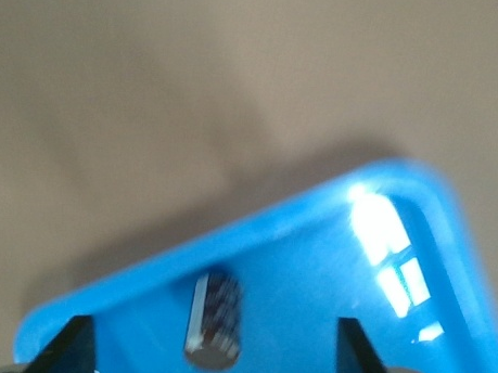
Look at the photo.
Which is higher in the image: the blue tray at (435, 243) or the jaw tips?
the blue tray at (435, 243)
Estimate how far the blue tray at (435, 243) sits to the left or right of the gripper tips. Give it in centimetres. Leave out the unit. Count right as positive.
11.0
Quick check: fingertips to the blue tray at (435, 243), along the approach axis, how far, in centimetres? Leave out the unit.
5.5
